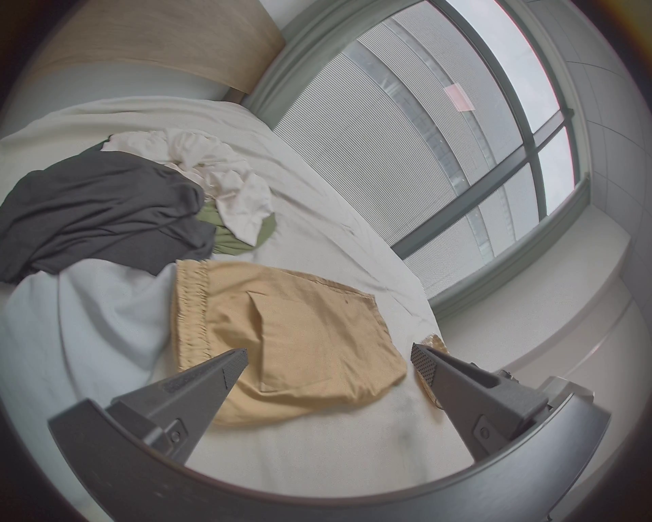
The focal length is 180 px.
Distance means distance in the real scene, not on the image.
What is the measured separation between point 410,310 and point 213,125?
1.062 meters

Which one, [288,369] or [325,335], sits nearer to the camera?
[288,369]

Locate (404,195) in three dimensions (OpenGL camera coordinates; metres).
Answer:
(0.606, 0.498, -1.216)

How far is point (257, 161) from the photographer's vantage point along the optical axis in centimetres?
49.1

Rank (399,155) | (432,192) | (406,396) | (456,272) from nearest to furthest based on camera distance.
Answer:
(406,396), (399,155), (432,192), (456,272)

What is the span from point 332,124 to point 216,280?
118.8 centimetres

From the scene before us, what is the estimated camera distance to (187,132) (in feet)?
0.708

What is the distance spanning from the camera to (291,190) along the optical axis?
1.720ft

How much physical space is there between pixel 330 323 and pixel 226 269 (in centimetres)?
20.1

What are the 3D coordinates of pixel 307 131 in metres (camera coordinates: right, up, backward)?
(-0.111, 0.829, -0.963)

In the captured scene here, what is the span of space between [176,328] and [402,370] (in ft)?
1.490

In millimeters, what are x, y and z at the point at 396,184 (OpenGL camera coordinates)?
(522, 560, -1170)

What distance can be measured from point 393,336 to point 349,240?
362 millimetres

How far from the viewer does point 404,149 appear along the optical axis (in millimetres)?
1022

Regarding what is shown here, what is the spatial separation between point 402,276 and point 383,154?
2.701 ft

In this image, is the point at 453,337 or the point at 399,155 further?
the point at 453,337

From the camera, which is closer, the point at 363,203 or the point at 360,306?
the point at 360,306

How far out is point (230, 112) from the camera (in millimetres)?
571

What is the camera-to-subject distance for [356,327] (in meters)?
0.370

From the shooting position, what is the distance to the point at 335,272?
1.486ft

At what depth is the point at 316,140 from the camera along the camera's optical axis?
1.001 metres

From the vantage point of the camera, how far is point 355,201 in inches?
49.03

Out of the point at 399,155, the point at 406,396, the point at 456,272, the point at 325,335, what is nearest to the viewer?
the point at 325,335
